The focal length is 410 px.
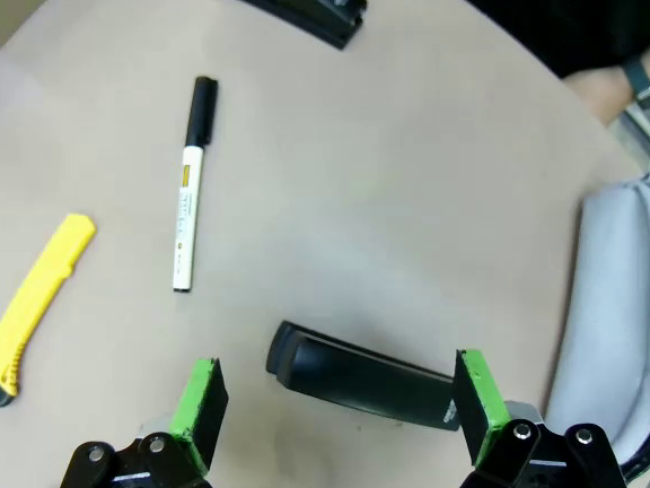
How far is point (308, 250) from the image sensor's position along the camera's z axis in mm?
248

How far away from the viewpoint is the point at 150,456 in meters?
0.081

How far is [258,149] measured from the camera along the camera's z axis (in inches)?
9.94

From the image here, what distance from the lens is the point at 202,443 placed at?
3.89 inches

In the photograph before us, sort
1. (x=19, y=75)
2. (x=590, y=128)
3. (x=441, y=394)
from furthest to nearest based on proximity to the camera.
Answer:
1. (x=590, y=128)
2. (x=19, y=75)
3. (x=441, y=394)

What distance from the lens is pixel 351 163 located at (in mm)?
260

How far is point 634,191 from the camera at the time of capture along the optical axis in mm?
236

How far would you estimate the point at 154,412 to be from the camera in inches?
8.68

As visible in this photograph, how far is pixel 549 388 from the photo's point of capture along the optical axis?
0.260 meters

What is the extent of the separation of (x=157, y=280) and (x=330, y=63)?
7.28 inches

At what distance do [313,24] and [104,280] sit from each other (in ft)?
0.730

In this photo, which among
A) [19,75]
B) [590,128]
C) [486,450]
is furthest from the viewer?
[590,128]

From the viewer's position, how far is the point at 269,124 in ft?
0.839

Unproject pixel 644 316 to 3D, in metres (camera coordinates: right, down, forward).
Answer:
(0.210, 0.045, 0.207)

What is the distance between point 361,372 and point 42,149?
0.253m

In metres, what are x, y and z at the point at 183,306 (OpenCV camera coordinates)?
(-0.085, 0.037, 0.233)

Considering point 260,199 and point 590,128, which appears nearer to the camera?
point 260,199

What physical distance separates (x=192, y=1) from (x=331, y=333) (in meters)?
0.260

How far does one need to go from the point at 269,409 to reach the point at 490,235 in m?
0.185

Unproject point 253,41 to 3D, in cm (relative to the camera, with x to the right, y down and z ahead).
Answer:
(-5.0, -14.4, 26.3)

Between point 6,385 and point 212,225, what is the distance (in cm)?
17.8

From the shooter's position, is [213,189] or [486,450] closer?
[486,450]
